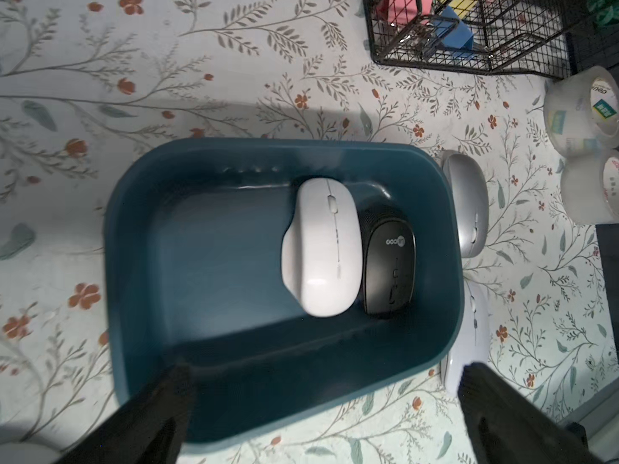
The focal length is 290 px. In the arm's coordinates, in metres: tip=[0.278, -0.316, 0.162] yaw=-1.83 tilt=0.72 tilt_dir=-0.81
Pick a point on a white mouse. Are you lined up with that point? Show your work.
White mouse: at (321, 248)
Where the gripper would land if lowered vertically: (246, 306)
Gap right in the image ~ 0.050 m
Gap up in the image ~ 0.043 m
Image right, in the arm's axes = (cos(yaw), sin(yaw)) = (cos(-1.83), sin(-1.83)) = (-0.256, -0.967)
Image up, in the arm's axes = (-sin(yaw), cos(yaw)) = (0.967, -0.256)
Move = gap right * image right + gap up * image up = 0.050 * (-0.256, -0.967) + 0.043 * (0.967, -0.256) = (0.029, -0.059) m
Goal = tip + move = (0.278, -0.316) + (0.029, -0.059) = (0.307, -0.375) m
Length of the move = sqrt(0.029**2 + (-0.059)**2) = 0.066 m
Lined up (within 0.02 m)? 0.066 >= 0.02, so no
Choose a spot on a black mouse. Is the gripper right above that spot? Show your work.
Black mouse: at (389, 266)
Where the gripper would land if lowered vertically: (246, 306)
Gap right in the image ~ 0.116 m
Gap up in the image ~ 0.028 m
Image right, in the arm's axes = (cos(yaw), sin(yaw)) = (cos(-1.83), sin(-1.83)) = (-0.256, -0.967)
Image up, in the arm's axes = (-sin(yaw), cos(yaw)) = (0.967, -0.256)
Move = gap right * image right + gap up * image up = 0.116 * (-0.256, -0.967) + 0.028 * (0.967, -0.256) = (-0.003, -0.119) m
Goal = tip + move = (0.278, -0.316) + (-0.003, -0.119) = (0.275, -0.435) m
Length of the move = sqrt((-0.003)**2 + (-0.119)**2) = 0.119 m
Lined up (within 0.02 m)? 0.119 >= 0.02, so no
